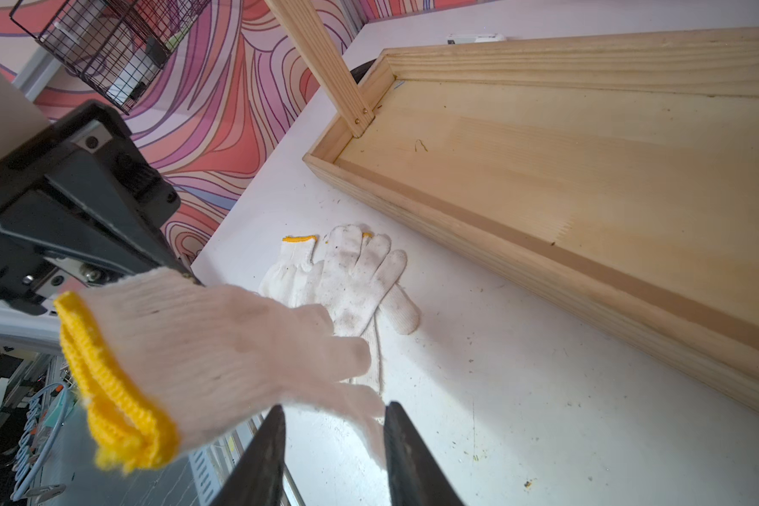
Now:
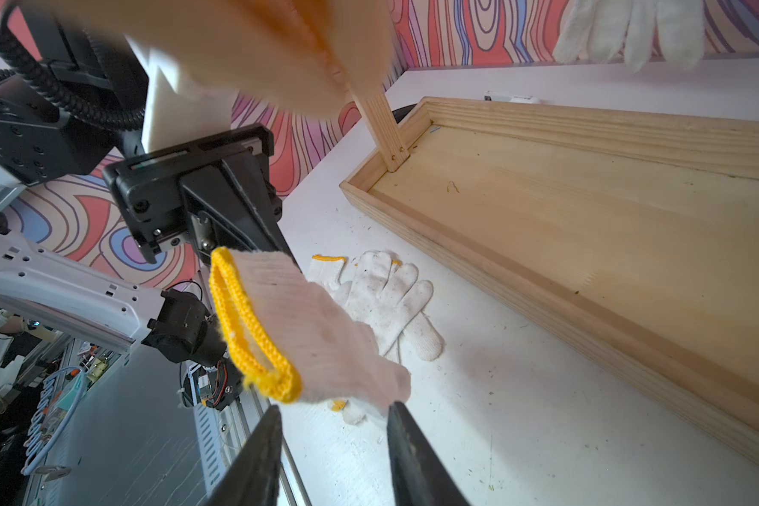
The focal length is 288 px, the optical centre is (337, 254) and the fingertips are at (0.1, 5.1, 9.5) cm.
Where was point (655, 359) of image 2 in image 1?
[635, 308]
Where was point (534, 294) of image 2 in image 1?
[508, 253]
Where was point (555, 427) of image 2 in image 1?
[537, 389]
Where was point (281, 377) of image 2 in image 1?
[145, 439]
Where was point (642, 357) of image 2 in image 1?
[622, 308]
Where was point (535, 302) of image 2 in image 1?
[509, 260]
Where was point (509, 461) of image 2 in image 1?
[493, 429]
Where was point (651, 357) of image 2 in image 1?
[632, 306]
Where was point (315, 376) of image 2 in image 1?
[212, 406]
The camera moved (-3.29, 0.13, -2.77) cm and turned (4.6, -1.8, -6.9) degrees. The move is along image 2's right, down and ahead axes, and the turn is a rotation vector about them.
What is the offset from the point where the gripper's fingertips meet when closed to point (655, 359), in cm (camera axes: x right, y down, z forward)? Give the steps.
Same point in image 1: (635, 308)
Lens distortion: small, but non-square pixels can throw off triangulation
Estimated depth ≈ 21.1 cm
Right of the camera ≈ 23.4 cm
Down from the camera ≈ 7.1 cm
Offset = (right, down, depth) − fingertips = (23.4, 7.1, 21.1) − (0.1, 5.1, 9.5) = (23.3, 2.0, 11.6) cm
Would the fingertips close on that exact spot? no
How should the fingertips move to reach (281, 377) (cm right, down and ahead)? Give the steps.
Same point in image 1: (145, 439)
Lens distortion: small
Corrected for the turn = (145, 439) rotated by (-4.6, 1.8, 6.9) degrees = (125, 443)
Disparity in x = 125 − 281 = -156 px
Pixels from centre = 125 − 337 = -212 px
Depth = (focal length × move right − pixels from centre × move ahead) ÷ disparity = (288 × (-3.29) − (-212) × (-2.77)) ÷ (-156) = (-947.52 − 587.24) ÷ (-156) = -1534.76 ÷ (-156) = 9.8 cm
Right of the camera ≈ -1.9 cm
Down from the camera ≈ 3.9 cm
Offset = (right, down, depth) − fingertips = (-1.9, 3.9, 9.8) − (0.1, 5.1, 9.5) = (-2.0, -1.2, 0.3) cm
Would the fingertips close on that exact spot? maybe
